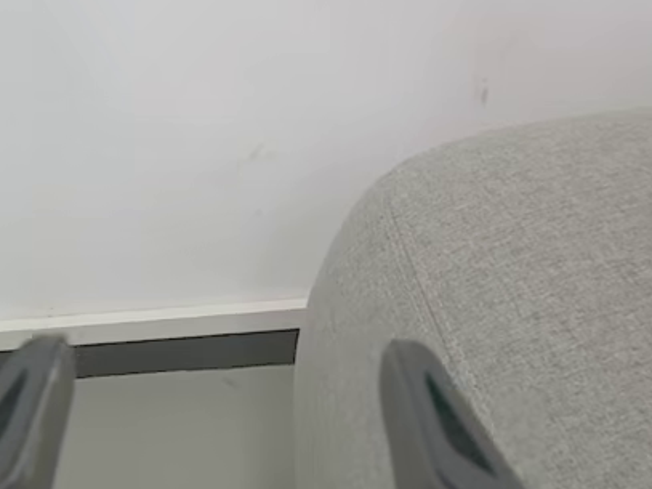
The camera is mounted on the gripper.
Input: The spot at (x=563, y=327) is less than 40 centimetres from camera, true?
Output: Yes
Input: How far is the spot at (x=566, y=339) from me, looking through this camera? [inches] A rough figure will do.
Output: 10 inches
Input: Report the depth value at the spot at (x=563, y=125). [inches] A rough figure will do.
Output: 15 inches
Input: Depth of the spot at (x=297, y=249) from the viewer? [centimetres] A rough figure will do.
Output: 67 centimetres
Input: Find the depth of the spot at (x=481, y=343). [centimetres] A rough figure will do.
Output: 26 centimetres
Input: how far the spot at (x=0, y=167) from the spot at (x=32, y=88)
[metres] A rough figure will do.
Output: 0.07 metres
